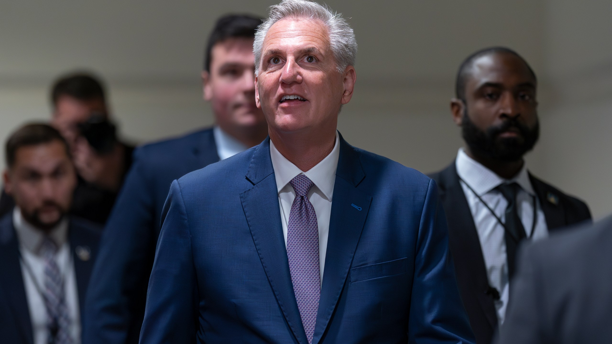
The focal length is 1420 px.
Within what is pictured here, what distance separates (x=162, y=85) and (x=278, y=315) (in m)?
9.41

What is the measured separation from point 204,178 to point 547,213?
201cm

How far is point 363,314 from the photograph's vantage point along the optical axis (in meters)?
3.71

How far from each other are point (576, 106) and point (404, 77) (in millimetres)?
1994

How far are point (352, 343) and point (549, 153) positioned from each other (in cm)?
933

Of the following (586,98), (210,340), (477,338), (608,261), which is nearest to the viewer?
(608,261)

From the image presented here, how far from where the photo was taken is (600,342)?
1.94m

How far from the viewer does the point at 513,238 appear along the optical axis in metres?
5.43

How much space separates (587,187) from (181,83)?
392cm

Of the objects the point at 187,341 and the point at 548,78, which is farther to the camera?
the point at 548,78

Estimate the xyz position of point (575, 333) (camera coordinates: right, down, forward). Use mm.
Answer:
(373, 223, 1969)

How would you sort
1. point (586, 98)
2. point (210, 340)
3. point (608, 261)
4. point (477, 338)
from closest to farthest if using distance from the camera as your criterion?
point (608, 261)
point (210, 340)
point (477, 338)
point (586, 98)

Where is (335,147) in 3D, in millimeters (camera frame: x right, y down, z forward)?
(85, -71, 4168)

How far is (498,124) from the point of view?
5.60 metres

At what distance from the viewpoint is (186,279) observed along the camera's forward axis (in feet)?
12.5

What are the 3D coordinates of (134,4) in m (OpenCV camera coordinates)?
(-1.54, -1.51, 12.76)

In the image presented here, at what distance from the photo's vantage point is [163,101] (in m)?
13.0

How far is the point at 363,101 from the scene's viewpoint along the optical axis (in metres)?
13.1

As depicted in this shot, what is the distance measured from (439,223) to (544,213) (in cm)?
171

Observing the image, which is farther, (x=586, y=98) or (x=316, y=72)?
(x=586, y=98)

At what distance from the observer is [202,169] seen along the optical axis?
163 inches

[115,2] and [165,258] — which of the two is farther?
[115,2]

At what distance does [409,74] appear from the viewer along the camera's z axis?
43.1 feet
